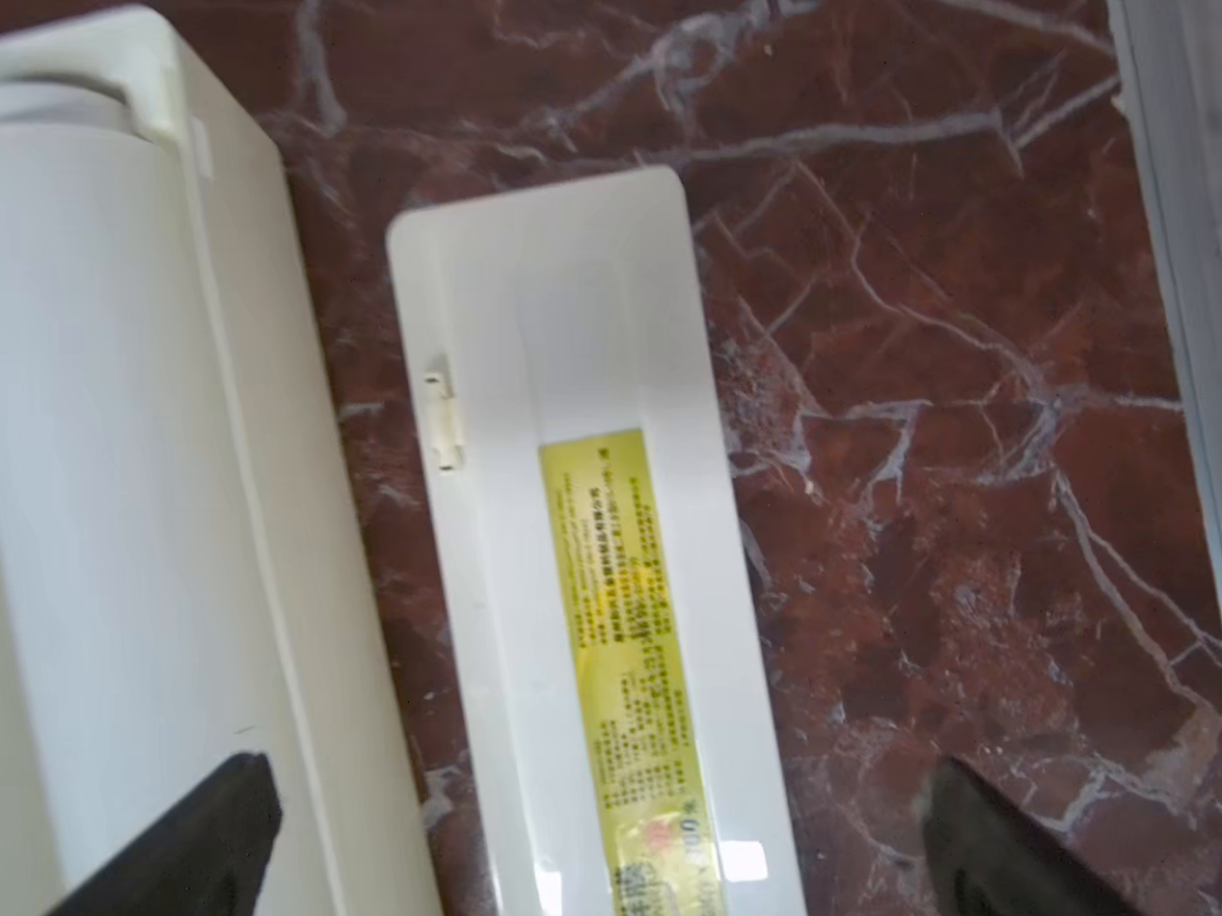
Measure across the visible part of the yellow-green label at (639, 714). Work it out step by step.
Actual size ≈ 3.3 cm
Edge pixels: (584, 725), (689, 706)
Size in pixels = √((689 − 584)² + (725 − 706)²) = 107 px
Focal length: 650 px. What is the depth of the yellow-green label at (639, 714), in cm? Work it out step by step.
Distance = focal length × actual size ÷ size in pixels = 650 × 3.3 ÷ 107 = 20.0 cm
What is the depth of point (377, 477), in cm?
21.9
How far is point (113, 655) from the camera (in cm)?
14.9
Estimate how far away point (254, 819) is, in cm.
9.1
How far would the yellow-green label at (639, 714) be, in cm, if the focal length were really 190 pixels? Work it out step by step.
Distance = focal length × actual size ÷ size in pixels = 190 × 3.3 ÷ 107 = 5.9 cm
